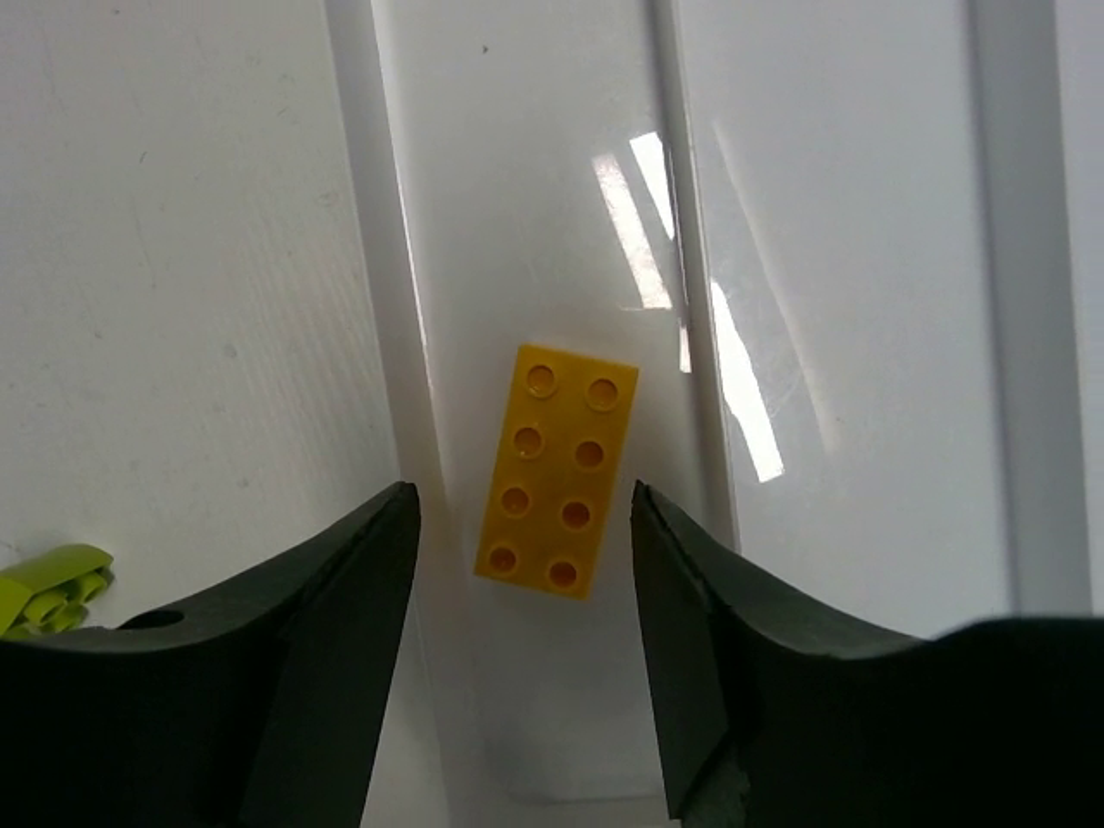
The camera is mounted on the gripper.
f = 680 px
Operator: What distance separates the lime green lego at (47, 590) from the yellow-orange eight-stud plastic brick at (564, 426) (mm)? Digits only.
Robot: 158
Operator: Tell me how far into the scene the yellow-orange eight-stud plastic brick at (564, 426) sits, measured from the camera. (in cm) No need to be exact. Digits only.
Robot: 17
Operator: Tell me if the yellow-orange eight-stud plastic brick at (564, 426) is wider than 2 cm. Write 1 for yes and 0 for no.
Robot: 1
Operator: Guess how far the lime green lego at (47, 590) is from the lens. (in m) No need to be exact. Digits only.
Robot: 0.19
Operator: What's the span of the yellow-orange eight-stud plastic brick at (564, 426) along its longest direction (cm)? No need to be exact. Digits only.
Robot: 6
